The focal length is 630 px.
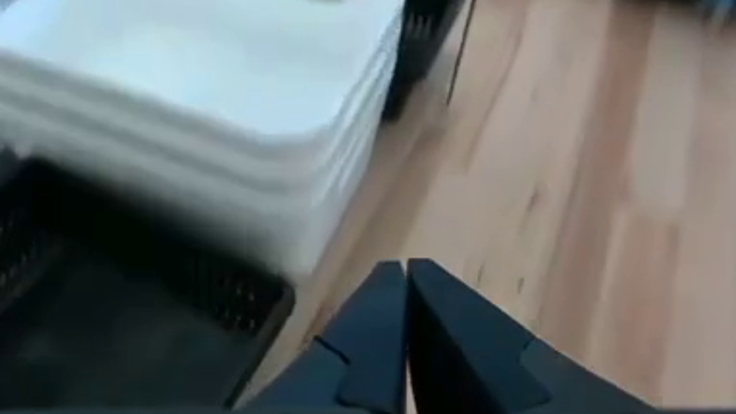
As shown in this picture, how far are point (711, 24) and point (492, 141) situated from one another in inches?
11.77

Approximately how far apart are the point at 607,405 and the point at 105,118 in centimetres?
26.0

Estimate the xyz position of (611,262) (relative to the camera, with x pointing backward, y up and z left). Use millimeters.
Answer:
(-435, -38, -167)

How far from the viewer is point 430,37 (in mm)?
385

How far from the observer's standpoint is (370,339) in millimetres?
75

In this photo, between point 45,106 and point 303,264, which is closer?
point 45,106

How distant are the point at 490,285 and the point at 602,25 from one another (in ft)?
1.059

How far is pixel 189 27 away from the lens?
37.0 centimetres

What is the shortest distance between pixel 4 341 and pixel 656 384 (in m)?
0.375

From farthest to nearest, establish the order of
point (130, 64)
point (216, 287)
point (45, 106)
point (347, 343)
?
point (130, 64), point (216, 287), point (45, 106), point (347, 343)

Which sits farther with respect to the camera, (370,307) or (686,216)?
(686,216)

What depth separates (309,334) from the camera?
384 millimetres

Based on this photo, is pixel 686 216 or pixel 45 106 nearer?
pixel 45 106

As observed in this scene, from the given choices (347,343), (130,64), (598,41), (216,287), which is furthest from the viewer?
(598,41)

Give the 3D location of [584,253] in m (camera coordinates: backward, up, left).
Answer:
(-0.439, -0.032, -0.150)

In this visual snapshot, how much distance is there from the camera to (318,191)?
0.285m

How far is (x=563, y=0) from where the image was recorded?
0.619 meters

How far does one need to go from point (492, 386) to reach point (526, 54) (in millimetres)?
537

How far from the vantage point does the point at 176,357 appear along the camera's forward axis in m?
0.341

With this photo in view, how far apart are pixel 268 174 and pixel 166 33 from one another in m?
0.167

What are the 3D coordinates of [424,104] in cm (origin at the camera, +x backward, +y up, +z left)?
(-45.5, 7.5, -4.1)

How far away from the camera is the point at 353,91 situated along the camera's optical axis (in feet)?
0.867

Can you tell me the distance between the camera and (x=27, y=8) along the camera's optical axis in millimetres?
311
